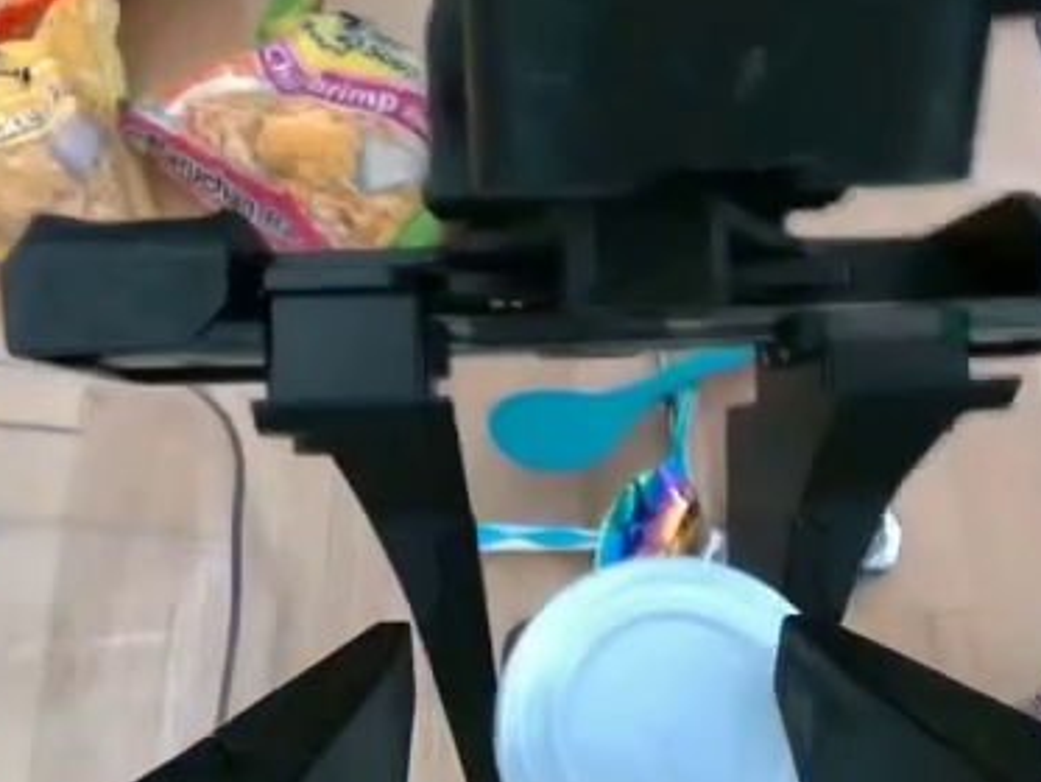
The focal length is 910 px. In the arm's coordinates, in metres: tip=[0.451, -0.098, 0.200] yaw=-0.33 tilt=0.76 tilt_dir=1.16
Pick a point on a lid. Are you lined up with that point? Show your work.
Lid: pixel (654, 733)
Going straight down, the gripper lands at: (589, 647)
Gap right in the image ≈ 0.007 m
Gap up in the image ≈ -0.010 m
Image right, in the arm's axes = (cos(yaw), sin(yaw)) = (cos(-0.33), sin(-0.33)) = (0.946, -0.324)
Image up, in the arm's axes = (-sin(yaw), cos(yaw)) = (0.324, 0.946)
Move = gap right × image right + gap up × image up = 0.007 × (0.946, -0.324) + (-0.010) × (0.324, 0.946) = (0.003, -0.012) m
Goal = tip + move = (0.451, -0.098) + (0.003, -0.012) = (0.454, -0.110) m
Distance to move = √(0.003² + (-0.012)²) = 0.012 m
Lined up (within 0.02 m)? 0.012 < 0.02, so yes
